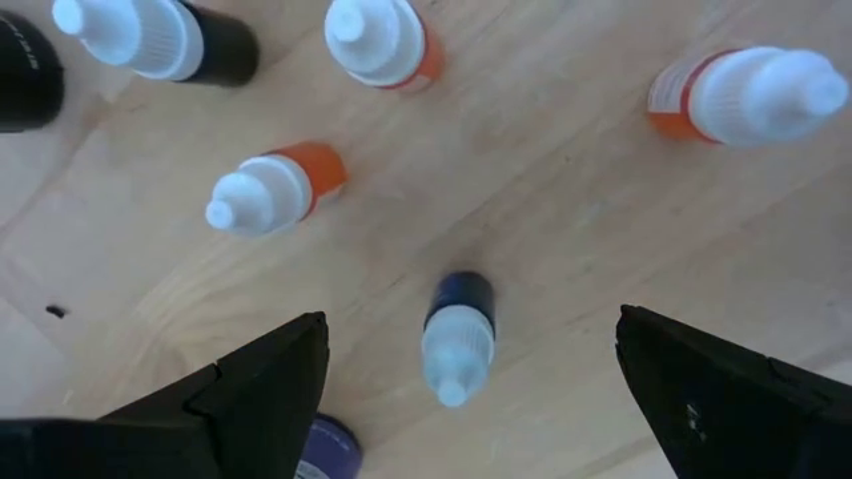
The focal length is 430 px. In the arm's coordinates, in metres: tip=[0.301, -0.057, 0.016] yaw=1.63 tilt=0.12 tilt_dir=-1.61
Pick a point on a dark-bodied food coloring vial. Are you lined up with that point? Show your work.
Dark-bodied food coloring vial: pixel (457, 337)
Going straight down, the gripper lands at: (469, 318)
Gap right in the picture: about -0.002 m
Gap up in the picture: about 0.000 m
Picture right, in the arm's axes = (cos(yaw), sin(yaw)) = (cos(1.63), sin(1.63)) = (-0.059, 0.998)
Picture up, in the arm's axes = (-sin(yaw), cos(yaw)) = (-0.998, -0.059)
Move = gap right * picture right + gap up * picture up = -0.002 * (-0.059, 0.998) + 0.000 * (-0.998, -0.059) = (0.000, -0.002) m
Target = tip + move = (0.301, -0.057) + (0.000, -0.002) = (0.301, -0.059) m
Length of the move = sqrt(0.000^2 + (-0.002)^2) = 0.002 m
Lined up (within 0.02 m)? 0.002 < 0.02, so yes
